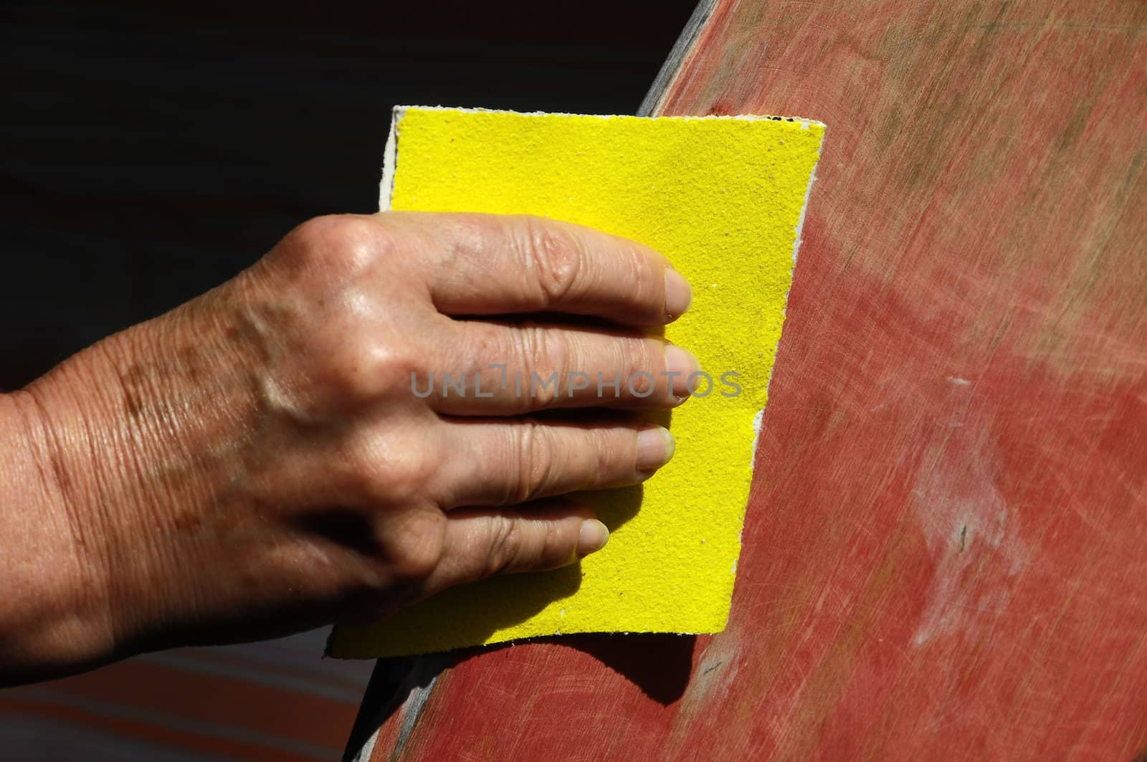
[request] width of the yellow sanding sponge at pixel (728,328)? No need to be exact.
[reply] 10 cm
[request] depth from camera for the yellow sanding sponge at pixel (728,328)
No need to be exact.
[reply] 26 cm
